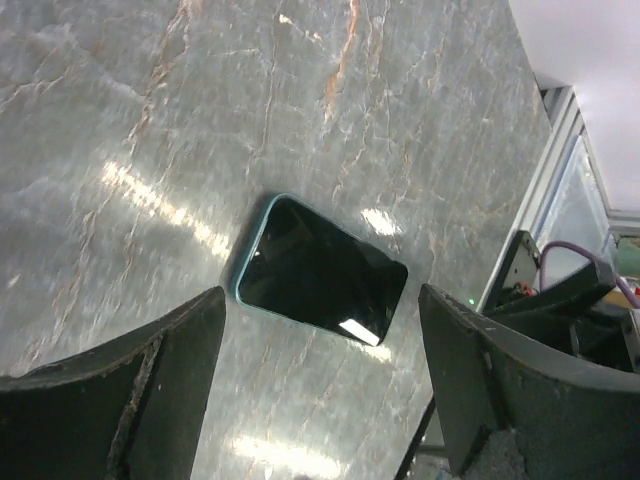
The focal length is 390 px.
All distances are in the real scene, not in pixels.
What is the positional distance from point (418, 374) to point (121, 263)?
27.9cm

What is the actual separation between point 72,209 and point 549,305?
0.275 metres

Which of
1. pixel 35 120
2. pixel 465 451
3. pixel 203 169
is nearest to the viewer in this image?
pixel 465 451

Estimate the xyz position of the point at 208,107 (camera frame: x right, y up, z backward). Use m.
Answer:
(-0.061, 0.070, -0.205)

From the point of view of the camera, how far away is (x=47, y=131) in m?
0.162

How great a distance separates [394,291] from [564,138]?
366 millimetres

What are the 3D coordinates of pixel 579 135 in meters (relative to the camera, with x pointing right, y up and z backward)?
(0.347, 0.145, -0.531)

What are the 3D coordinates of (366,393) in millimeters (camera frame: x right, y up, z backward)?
(33, -123, -318)

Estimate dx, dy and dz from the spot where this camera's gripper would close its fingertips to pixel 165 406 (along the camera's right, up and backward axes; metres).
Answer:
(-0.037, -0.021, 0.055)

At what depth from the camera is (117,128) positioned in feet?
0.587

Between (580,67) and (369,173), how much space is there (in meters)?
0.369

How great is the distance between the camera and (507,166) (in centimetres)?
42.0

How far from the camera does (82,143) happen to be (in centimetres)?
17.1

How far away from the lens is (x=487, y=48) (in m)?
0.366

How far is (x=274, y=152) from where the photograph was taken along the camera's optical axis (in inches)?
9.21

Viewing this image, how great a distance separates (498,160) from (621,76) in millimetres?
211

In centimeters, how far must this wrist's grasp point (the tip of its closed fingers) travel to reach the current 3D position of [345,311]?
13.3

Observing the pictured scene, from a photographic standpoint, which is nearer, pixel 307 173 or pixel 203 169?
pixel 203 169

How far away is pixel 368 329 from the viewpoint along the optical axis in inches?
11.73

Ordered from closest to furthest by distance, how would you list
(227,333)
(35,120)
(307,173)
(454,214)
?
(35,120) < (227,333) < (307,173) < (454,214)

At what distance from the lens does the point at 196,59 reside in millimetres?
198

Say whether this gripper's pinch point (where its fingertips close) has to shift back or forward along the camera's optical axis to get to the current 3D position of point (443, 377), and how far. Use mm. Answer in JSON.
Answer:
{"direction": "back", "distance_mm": 32}

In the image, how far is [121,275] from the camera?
7.41 inches

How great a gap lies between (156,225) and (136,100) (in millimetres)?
60

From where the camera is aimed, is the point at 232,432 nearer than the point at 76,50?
No

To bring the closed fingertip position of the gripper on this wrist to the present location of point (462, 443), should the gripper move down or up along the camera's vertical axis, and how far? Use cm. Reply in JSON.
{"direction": "down", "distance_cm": 3.4}

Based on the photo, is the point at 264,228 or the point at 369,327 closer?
the point at 264,228
